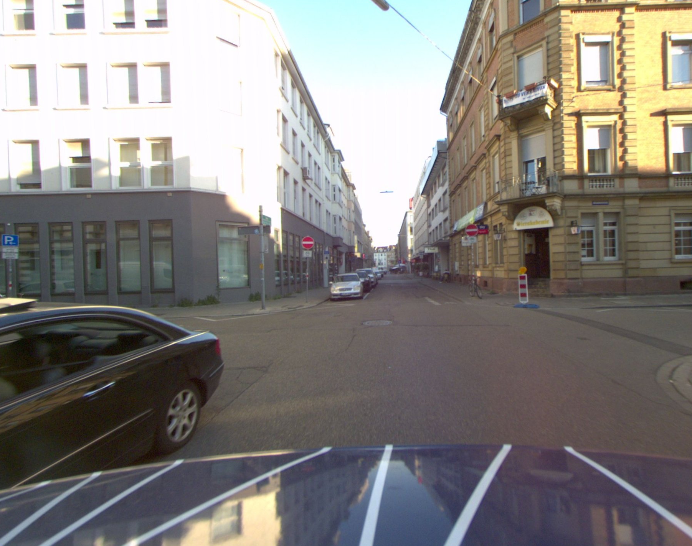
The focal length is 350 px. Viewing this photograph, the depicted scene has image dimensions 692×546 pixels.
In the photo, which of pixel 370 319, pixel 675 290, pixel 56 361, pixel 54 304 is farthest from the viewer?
pixel 54 304

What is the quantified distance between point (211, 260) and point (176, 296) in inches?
82.7

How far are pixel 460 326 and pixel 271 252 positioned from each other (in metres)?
12.0

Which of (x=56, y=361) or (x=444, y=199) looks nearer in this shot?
(x=56, y=361)

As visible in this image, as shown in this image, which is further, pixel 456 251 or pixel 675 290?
pixel 456 251

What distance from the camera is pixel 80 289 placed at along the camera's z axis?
16900mm

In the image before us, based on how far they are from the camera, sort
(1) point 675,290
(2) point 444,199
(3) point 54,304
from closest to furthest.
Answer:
(1) point 675,290, (3) point 54,304, (2) point 444,199

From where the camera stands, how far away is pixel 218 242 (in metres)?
17.3

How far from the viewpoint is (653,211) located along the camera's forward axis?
13.5 metres

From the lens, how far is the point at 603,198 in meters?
13.6

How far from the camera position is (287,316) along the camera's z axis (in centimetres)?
1313

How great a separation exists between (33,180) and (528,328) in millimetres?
20939

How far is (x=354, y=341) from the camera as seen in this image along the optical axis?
25.9 feet

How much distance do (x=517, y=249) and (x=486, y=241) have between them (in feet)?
17.3

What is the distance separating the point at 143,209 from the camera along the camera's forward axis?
1642 centimetres

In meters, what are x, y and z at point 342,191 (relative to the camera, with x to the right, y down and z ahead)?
(-0.08, -10.85, 47.19)

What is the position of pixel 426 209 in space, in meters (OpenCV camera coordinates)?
(12.72, -9.77, 52.82)

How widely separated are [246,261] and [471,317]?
11732mm

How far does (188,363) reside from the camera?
141 inches

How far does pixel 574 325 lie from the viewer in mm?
8783

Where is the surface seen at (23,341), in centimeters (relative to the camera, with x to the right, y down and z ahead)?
(-193, 41, 240)

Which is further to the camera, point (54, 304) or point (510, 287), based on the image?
point (54, 304)

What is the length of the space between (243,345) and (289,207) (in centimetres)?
1521
